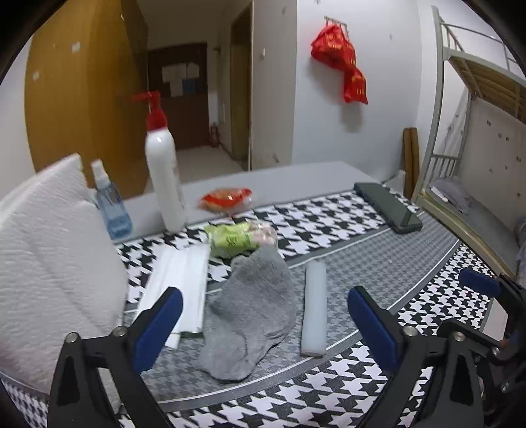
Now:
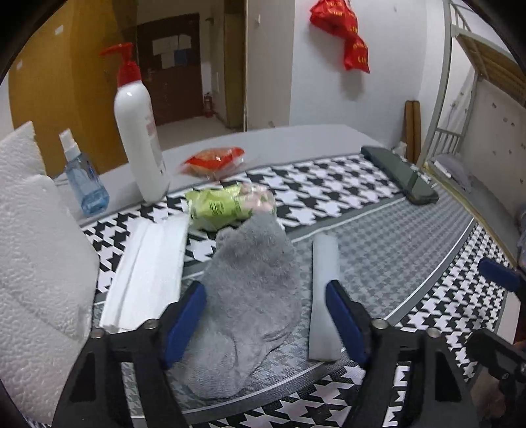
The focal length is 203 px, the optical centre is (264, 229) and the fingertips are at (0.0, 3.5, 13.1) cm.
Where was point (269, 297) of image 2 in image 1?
[271, 306]
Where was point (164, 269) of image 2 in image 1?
[190, 286]
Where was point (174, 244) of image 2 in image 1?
[197, 268]
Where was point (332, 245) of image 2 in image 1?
[321, 270]
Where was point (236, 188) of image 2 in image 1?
[245, 224]
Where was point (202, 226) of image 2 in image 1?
[218, 254]
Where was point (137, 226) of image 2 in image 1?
[163, 251]
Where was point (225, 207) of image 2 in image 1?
[238, 240]
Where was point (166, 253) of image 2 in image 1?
[190, 274]
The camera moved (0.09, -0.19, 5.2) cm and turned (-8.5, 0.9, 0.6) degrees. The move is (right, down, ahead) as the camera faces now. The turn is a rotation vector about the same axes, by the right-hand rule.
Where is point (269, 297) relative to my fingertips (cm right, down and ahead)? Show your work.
In image 1: (271, 306)
Lens distortion: too large to triangulate
Estimated depth ≈ 12.8 cm
Right of the camera ≈ 0.3 cm
Down from the camera ≈ 4.5 cm
From the fingertips = (right, down, depth) - fingertips = (0.3, 4.5, 12.8) - (0.0, 3.5, 13.1) = (0.3, 1.0, -0.3) cm
Between the fingers? yes
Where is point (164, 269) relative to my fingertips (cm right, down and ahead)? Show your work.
In image 1: (190, 286)
Lens distortion: too large to triangulate
Estimated depth ≈ 14.7 cm
Right of the camera ≈ -8.1 cm
Down from the camera ≈ 3.3 cm
From the fingertips = (right, down, depth) - fingertips = (-8.1, 3.3, 14.7) - (0.0, 3.5, 13.1) = (-8.1, -0.2, 1.6) cm
Between the fingers? no
